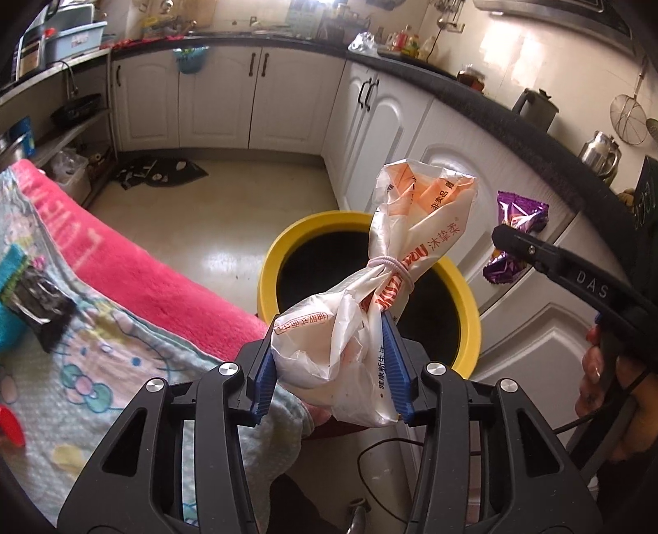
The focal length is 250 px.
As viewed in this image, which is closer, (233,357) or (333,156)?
(233,357)

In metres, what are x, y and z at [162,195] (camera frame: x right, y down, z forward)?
(-0.816, -0.323, 1.023)

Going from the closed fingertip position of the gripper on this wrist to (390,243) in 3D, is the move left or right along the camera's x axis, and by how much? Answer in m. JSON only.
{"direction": "right", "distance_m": 0.036}

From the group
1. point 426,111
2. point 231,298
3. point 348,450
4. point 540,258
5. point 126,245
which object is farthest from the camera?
point 231,298

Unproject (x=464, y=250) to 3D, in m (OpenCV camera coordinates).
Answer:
(0.230, -0.018, 0.386)

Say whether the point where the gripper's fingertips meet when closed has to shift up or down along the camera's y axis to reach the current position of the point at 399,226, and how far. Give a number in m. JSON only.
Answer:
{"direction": "up", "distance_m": 0.055}

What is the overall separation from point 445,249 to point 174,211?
3.782 feet

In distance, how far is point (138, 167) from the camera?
107.3cm

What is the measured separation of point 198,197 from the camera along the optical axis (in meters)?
1.07

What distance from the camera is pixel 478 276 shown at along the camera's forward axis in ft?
1.15

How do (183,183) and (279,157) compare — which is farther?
(279,157)

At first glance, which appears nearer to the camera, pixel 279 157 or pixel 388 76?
pixel 388 76

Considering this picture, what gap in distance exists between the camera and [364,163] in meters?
0.82

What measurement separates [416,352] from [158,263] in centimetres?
20.5

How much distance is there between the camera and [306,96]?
3.593 ft

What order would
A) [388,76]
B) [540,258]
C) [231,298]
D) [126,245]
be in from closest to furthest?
[540,258] < [126,245] < [388,76] < [231,298]

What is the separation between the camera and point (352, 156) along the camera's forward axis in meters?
0.94

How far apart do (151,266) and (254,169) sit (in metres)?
1.29

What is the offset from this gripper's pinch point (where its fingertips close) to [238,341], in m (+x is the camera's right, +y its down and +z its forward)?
(-0.060, 0.019, 0.026)

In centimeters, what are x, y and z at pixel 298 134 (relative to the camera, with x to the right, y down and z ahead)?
(-16.4, -69.8, 126.0)

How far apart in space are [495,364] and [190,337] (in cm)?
38.8

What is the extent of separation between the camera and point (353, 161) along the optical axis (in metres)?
0.93

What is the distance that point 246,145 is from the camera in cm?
126.2

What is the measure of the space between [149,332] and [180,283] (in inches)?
1.95

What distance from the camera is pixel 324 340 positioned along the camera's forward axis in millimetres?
106

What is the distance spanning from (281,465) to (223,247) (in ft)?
2.99

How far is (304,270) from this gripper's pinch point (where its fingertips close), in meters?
0.21
